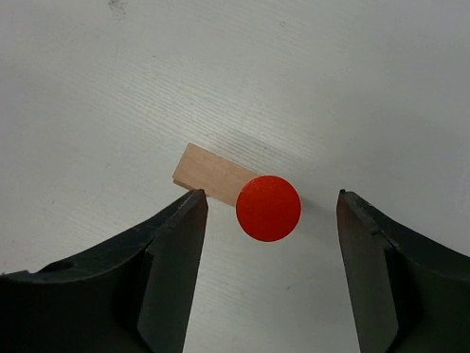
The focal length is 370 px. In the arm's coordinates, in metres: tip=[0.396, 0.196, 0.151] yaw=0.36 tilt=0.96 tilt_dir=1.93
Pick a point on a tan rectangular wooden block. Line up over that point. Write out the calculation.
Tan rectangular wooden block: pixel (202, 169)
Spot straight below the gripper: (269, 198)
Error right in the picture: about -0.043 m
Error up in the picture: about 0.016 m
Picture right, in the arm's axes = (cos(yaw), sin(yaw)) = (cos(0.36), sin(0.36)) = (0.936, 0.352)
Picture up, in the arm's axes = (-sin(yaw), cos(yaw)) = (-0.352, 0.936)
Move = error right * picture right + error up * picture up = -0.043 * (0.936, 0.352) + 0.016 * (-0.352, 0.936) = (-0.046, 0.000) m
Goal = tip + move = (0.396, 0.196) + (-0.046, 0.000) = (0.350, 0.196) m
Length of the move = sqrt((-0.046)^2 + 0.000^2) = 0.046 m
Lined up before moving (within 0.02 m)? 0.046 >= 0.02, so no
